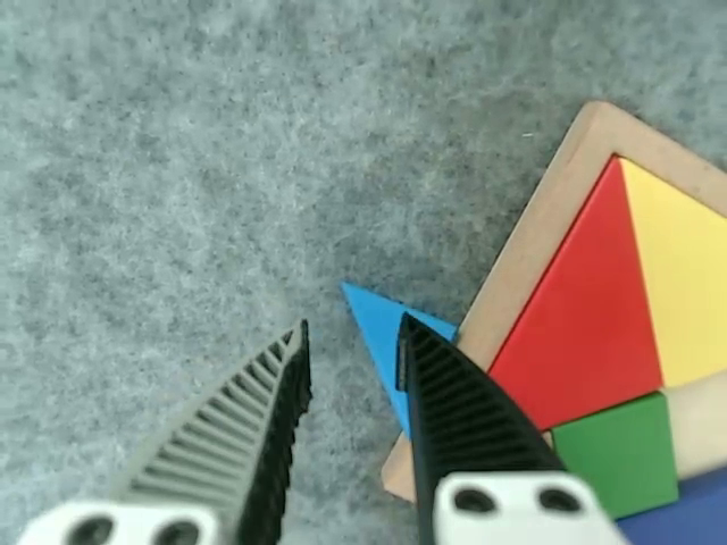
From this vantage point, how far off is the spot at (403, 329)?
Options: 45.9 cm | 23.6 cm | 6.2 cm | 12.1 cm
12.1 cm
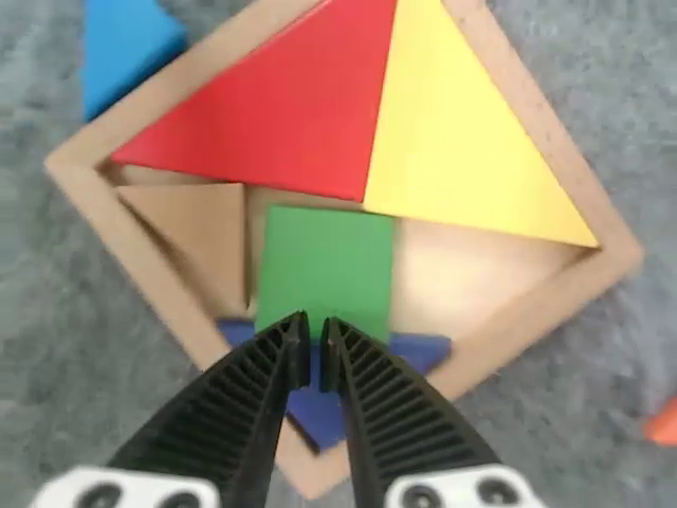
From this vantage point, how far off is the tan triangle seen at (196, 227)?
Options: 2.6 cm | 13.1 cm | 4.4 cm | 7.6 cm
13.1 cm
